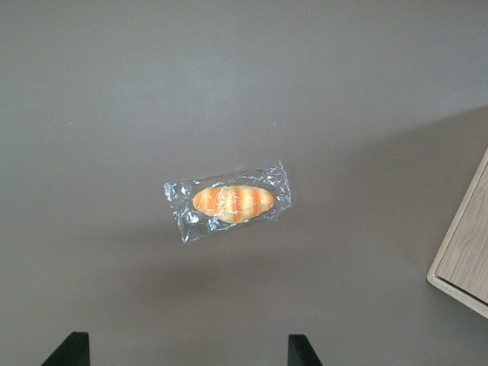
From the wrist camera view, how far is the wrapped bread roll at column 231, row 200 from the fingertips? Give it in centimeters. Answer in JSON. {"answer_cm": 40.3}
